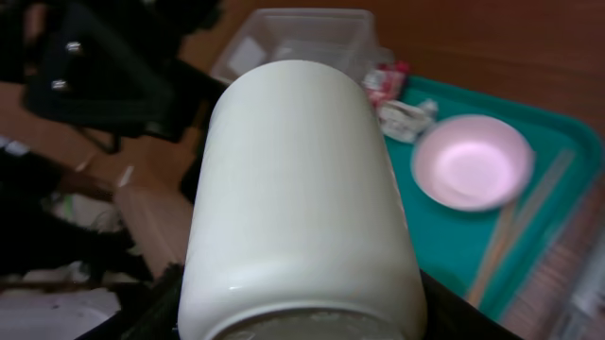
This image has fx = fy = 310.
Say the depth of the spot at x=319, y=238.
Answer: 67 mm.
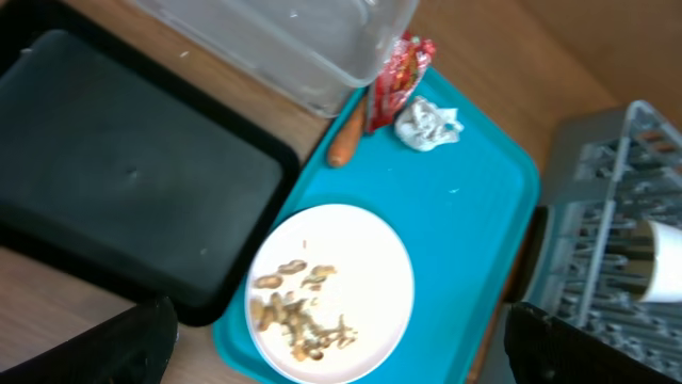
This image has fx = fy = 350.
Say the depth of the spot at x=243, y=223.
Answer: 353 mm.
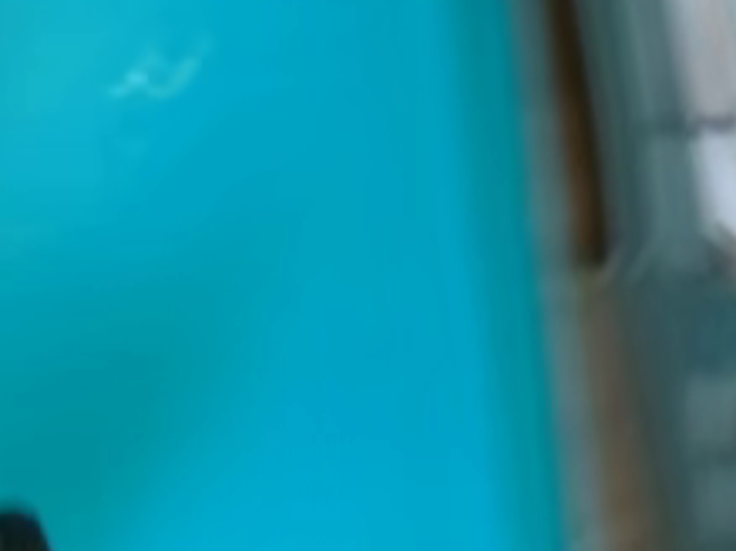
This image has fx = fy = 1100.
Say the depth of the spot at x=435, y=320.
Answer: 385 mm.
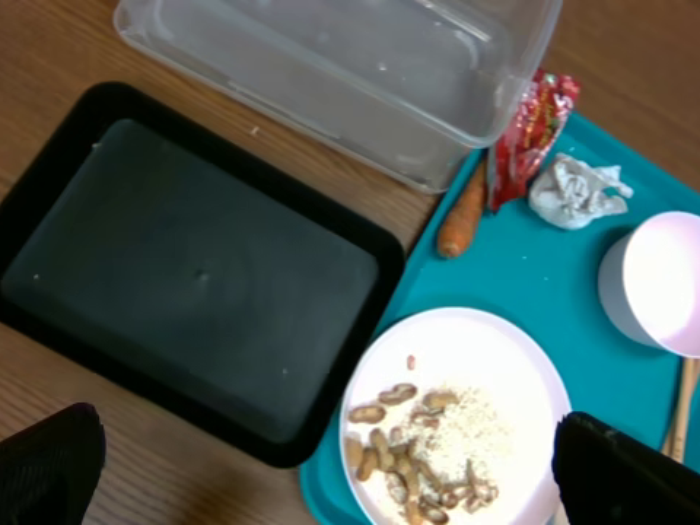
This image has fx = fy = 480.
Say the depth of the spot at x=266, y=435.
Answer: 349 mm.
